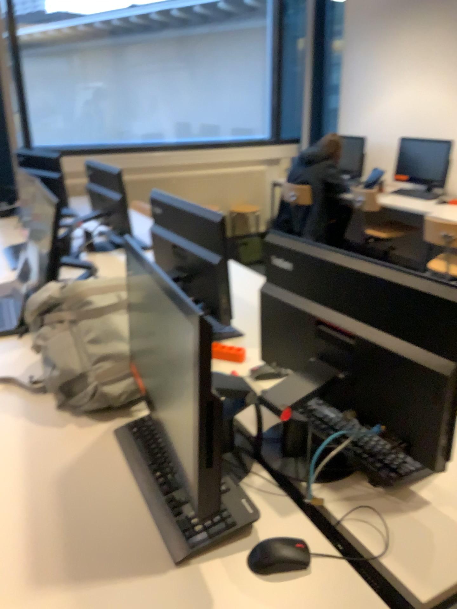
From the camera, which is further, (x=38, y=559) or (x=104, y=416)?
(x=104, y=416)

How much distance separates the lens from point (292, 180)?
484 cm

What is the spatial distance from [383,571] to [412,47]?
466 cm

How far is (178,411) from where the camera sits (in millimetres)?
933

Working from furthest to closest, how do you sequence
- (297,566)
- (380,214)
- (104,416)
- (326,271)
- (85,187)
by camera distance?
(380,214) → (85,187) → (104,416) → (326,271) → (297,566)

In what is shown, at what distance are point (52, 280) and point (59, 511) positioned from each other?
124cm

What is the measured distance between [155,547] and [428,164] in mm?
4156

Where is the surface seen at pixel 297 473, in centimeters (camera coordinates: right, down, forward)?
(15, 38, 112)

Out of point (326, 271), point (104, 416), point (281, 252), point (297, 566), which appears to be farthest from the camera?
point (104, 416)

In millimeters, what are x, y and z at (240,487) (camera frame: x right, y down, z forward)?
(27, 398, 1075)

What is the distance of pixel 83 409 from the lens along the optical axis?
4.48ft

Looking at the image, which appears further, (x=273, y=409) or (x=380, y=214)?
(x=380, y=214)

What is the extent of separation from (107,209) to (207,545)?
7.41 feet

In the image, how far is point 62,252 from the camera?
104 inches

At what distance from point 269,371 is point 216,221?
1.69ft

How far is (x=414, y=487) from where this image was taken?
1098 mm

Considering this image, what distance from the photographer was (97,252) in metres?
2.81

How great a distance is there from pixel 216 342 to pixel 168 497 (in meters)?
0.62

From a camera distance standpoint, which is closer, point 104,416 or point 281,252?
point 281,252

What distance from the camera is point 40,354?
1.47 m

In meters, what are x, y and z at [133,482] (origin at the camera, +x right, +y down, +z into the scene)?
(-0.21, 0.40, 1.12)

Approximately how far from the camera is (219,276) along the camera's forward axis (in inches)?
67.0

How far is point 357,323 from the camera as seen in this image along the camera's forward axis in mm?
1111
